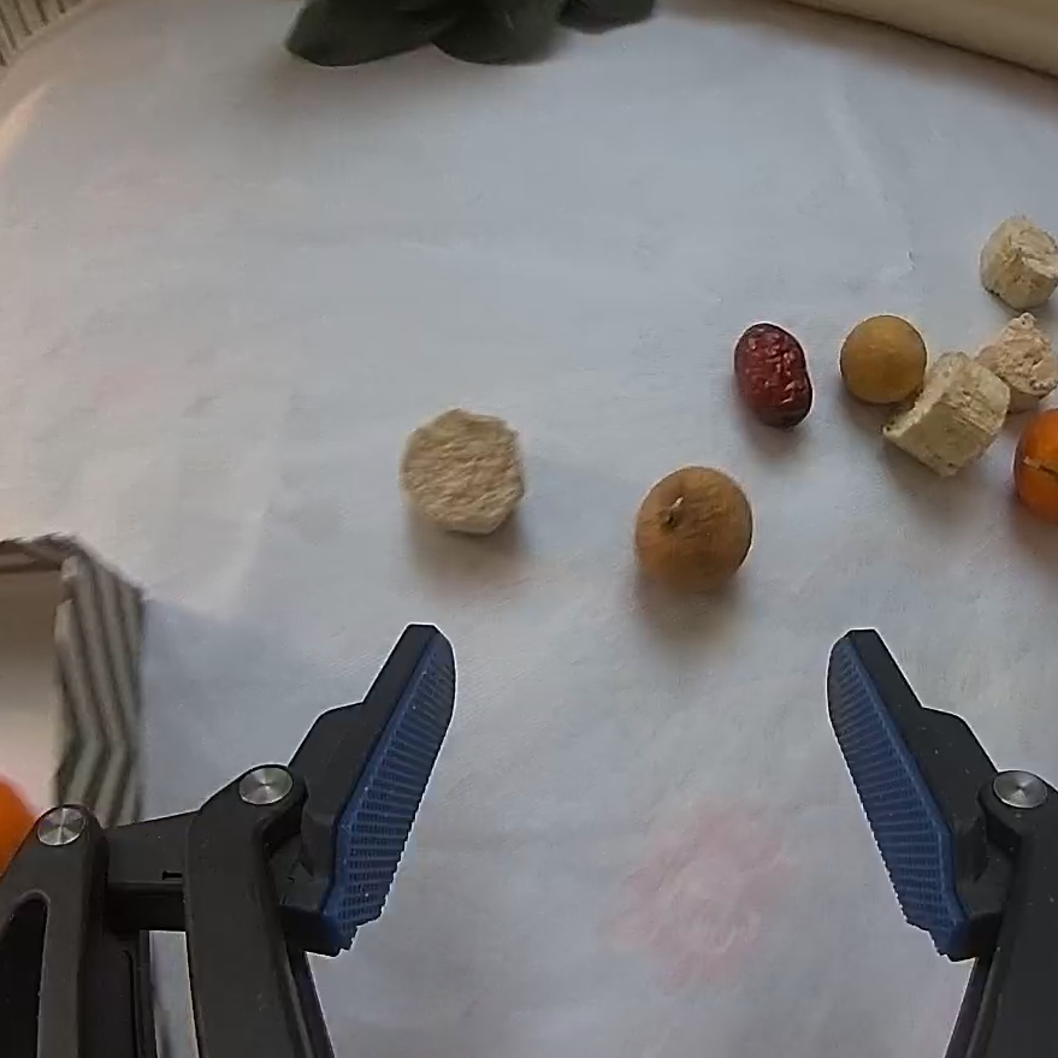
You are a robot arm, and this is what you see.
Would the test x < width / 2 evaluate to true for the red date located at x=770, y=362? No.
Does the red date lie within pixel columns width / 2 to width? Yes.
